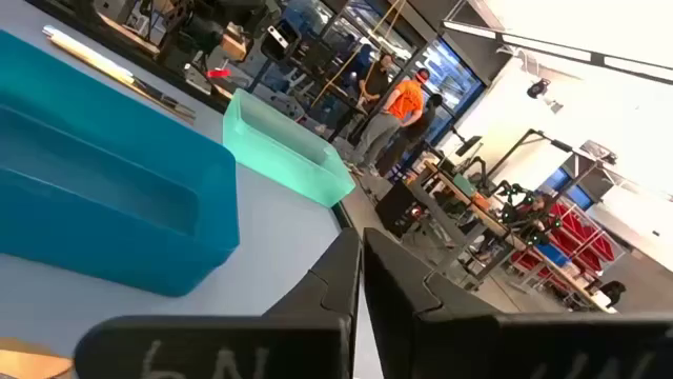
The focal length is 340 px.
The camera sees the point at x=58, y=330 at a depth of 23 centimetres.
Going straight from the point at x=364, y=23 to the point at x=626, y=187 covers 363 centimetres.
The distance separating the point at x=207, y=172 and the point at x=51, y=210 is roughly 21 centimetres.
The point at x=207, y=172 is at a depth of 43 centimetres.
